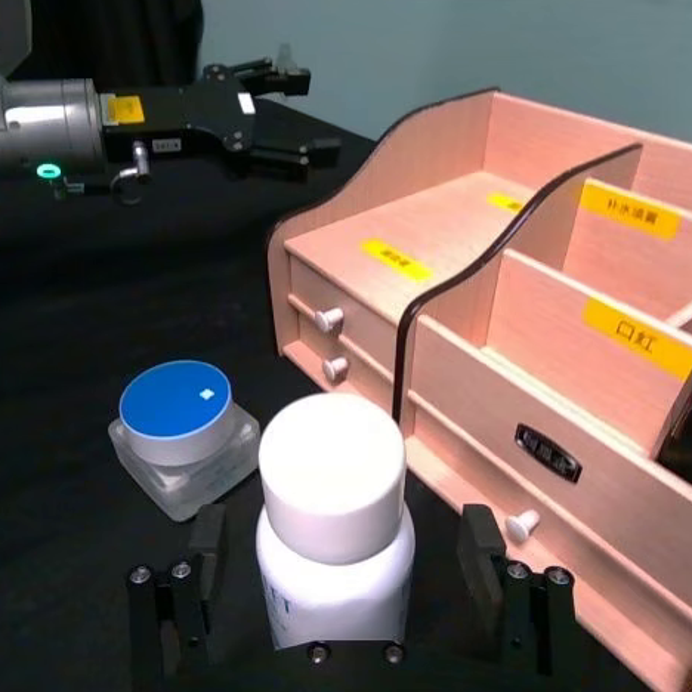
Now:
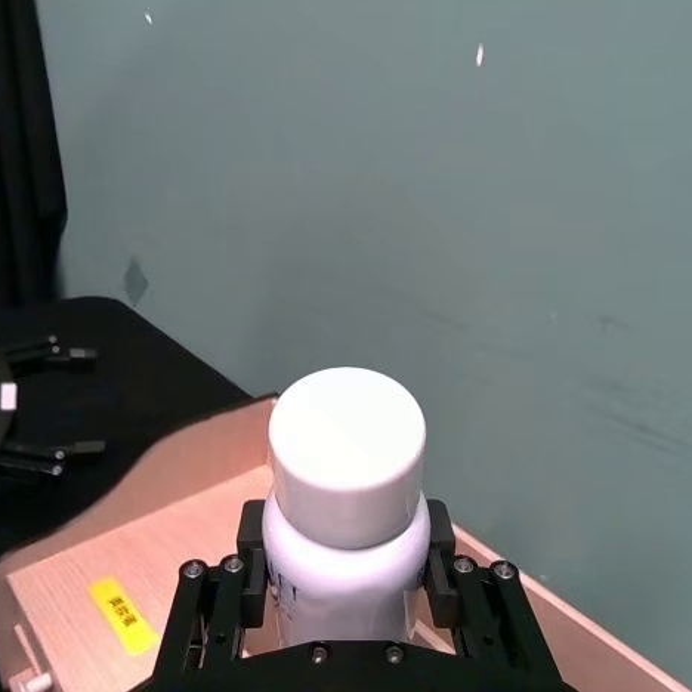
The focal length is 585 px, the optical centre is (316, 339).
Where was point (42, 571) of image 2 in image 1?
[312, 238]
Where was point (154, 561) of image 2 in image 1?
[409, 230]
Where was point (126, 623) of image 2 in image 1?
[402, 264]
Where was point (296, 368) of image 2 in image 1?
hidden
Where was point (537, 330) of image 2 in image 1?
out of view
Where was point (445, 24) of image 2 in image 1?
out of view
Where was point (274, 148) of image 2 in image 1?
out of view
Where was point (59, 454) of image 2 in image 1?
[303, 149]
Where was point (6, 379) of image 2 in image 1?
[240, 90]
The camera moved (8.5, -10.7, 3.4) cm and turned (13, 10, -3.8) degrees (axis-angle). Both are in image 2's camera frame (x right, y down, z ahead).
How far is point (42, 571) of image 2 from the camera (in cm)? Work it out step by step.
Match in image 1: (312, 238)
Lens distortion: small
With the camera's turn undone = (312, 238) rotated by (-13, -10, 3.8) degrees = (211, 368)
Disparity in y = 368 - 571 = -203 px
Pixels from centre = 368 - 339 = 29 px
Depth = (focal length * move down - pixels from centre * move ahead) / disparity = (585 * (-10.7) - 29 * 3.4) / (-203) = (-6259.5 - 98.6) / (-203) = -6358.1 / (-203) = 31.3 cm
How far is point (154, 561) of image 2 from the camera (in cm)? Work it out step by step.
Match in image 1: (409, 230)
Lens distortion: small
With the camera's turn undone = (409, 230) rotated by (-13, -10, 3.8) degrees = (308, 368)
Disparity in y = 368 - 561 = -193 px
Pixels from centre = 368 - 339 = 29 px
Depth = (focal length * move down - pixels from centre * move ahead) / disparity = (585 * (-10.7) - 29 * 3.4) / (-193) = (-6259.5 - 98.6) / (-193) = -6358.1 / (-193) = 32.9 cm
